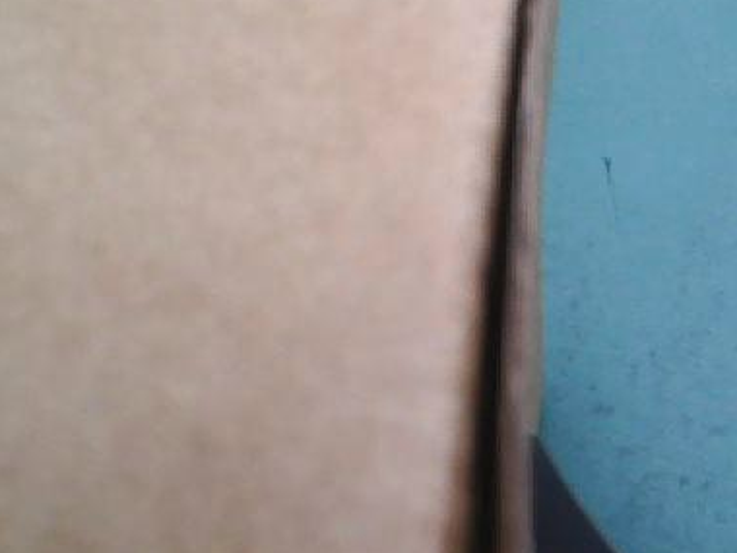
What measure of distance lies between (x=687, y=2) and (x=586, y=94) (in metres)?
0.041

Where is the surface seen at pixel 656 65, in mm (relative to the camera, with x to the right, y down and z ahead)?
(83, -61, 271)

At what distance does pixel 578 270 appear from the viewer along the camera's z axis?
0.849 feet

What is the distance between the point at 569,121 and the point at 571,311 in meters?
0.057

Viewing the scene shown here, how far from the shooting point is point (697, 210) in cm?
25.6

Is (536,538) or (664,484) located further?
(664,484)

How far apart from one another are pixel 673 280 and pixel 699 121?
0.048 m

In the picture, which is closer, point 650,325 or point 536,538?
point 536,538

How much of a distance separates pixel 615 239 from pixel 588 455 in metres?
0.059

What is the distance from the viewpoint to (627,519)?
0.781 ft

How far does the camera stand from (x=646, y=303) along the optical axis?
0.252 metres

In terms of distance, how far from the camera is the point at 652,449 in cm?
24.2

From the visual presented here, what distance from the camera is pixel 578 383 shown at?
250 millimetres

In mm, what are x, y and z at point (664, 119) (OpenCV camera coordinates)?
(84, -45, 266)

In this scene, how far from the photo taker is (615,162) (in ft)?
0.870

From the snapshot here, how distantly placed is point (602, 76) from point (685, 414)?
100mm

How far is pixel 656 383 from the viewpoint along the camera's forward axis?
246 mm

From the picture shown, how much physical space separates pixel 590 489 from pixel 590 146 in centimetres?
9.5

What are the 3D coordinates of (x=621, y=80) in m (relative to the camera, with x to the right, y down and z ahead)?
(0.073, -0.057, 0.272)

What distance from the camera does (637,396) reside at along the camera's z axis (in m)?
0.246
